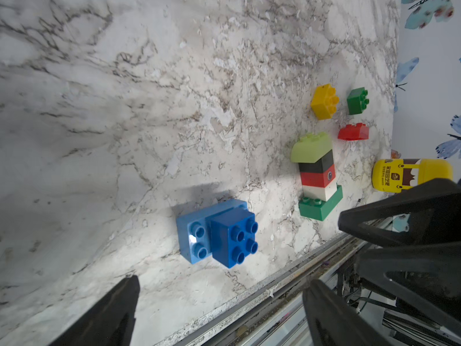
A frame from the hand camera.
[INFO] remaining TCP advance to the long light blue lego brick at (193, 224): 5.2 centimeters
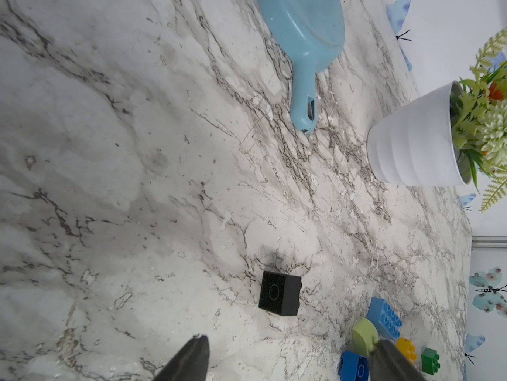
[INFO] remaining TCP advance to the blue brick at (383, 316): 18.3 centimeters
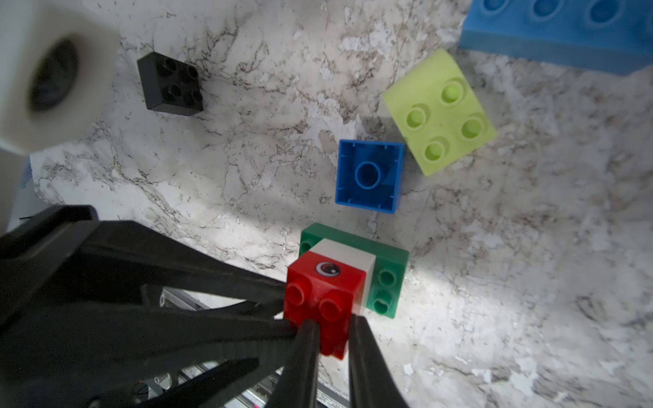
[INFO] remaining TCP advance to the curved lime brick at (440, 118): 4.4 centimeters
